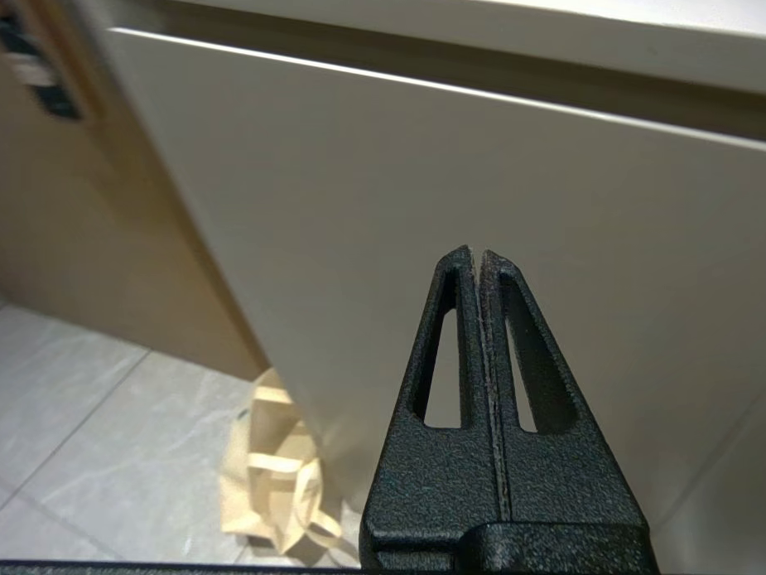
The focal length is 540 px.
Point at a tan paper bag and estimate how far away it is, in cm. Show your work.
Pixel: (276, 468)
Endpoints: (220, 499), (318, 457)
Size in the image = sqrt((318 - 220)^2 + (499 - 457)^2) = 107 px
True size ≈ 17.2 cm
Depth = focal length * true size / size in the image = 540 * 17.2 / 107 = 86.8 cm
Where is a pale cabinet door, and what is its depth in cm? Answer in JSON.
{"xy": [566, 251], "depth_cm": 36.9}
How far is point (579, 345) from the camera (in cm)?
43.8
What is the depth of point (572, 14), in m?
0.258
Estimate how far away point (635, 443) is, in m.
0.510
